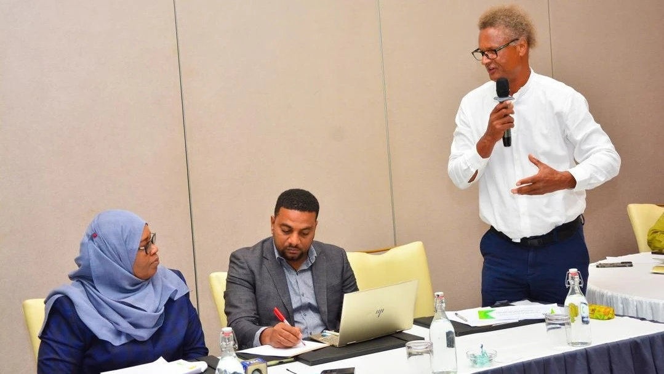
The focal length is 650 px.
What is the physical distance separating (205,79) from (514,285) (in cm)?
221

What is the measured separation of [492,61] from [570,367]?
142cm

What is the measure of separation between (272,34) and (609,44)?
296 centimetres

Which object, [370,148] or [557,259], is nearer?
[557,259]

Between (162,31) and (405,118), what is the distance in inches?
68.8

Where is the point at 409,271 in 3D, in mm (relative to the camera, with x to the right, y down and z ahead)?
(389, 423, 3258)

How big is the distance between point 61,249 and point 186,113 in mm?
1043

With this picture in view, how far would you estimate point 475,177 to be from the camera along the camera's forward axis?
2863 mm

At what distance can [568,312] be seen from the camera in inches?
79.8

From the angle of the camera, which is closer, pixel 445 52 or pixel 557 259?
pixel 557 259

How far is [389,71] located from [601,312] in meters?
2.60

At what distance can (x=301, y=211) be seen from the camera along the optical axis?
9.01 feet

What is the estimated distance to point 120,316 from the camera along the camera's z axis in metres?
2.28

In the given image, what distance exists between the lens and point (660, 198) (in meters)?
5.61

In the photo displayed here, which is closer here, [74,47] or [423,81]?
[74,47]

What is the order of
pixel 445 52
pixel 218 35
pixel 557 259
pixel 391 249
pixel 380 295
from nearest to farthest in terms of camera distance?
pixel 380 295
pixel 557 259
pixel 391 249
pixel 218 35
pixel 445 52

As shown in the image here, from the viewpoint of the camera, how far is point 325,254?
113 inches

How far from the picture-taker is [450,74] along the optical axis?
473 centimetres

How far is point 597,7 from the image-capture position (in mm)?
5340

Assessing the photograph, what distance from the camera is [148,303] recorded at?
2340 millimetres

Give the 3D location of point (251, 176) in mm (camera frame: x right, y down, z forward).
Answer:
(-504, -65, 4066)

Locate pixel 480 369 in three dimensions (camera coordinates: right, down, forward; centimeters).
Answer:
(42, 52, 184)

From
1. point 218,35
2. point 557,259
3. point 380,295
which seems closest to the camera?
point 380,295
